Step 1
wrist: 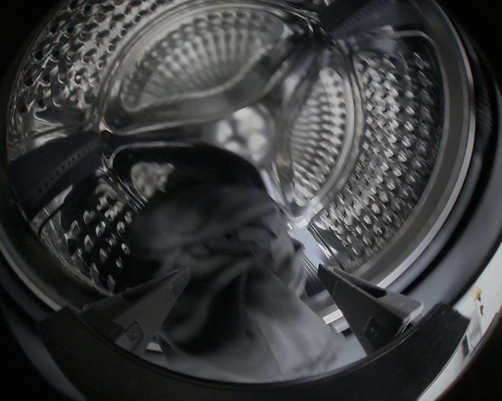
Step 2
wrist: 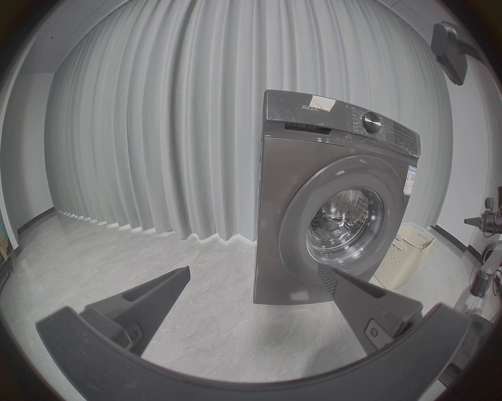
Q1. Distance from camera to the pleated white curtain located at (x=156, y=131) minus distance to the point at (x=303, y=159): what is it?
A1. Relative to the point at (x=303, y=159), the pleated white curtain located at (x=156, y=131) is further back by 460 mm.

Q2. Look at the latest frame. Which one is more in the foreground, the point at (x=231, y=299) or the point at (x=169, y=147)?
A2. Comparing the point at (x=231, y=299) and the point at (x=169, y=147), the smaller distance from the camera belongs to the point at (x=231, y=299).

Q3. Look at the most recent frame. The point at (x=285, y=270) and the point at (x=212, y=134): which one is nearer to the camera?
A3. Between the point at (x=285, y=270) and the point at (x=212, y=134), the lens is nearest to the point at (x=285, y=270).

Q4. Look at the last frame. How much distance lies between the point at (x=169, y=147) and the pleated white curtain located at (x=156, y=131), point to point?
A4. The estimated distance from the pleated white curtain located at (x=156, y=131) to the point at (x=169, y=147) is 197 mm.

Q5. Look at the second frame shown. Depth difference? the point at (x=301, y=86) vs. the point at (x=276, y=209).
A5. How much farther the point at (x=301, y=86) is than the point at (x=276, y=209) from the camera: 295 mm.

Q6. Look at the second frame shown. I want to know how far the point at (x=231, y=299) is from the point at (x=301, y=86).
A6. In the real scene, the point at (x=231, y=299) and the point at (x=301, y=86) are separated by 1297 mm, point to point.

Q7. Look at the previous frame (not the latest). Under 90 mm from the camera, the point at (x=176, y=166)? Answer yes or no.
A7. No

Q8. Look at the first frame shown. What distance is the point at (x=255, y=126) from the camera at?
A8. The camera sees the point at (x=255, y=126) at a depth of 173 mm.

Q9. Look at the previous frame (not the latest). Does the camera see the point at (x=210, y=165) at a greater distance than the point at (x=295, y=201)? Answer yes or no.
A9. No

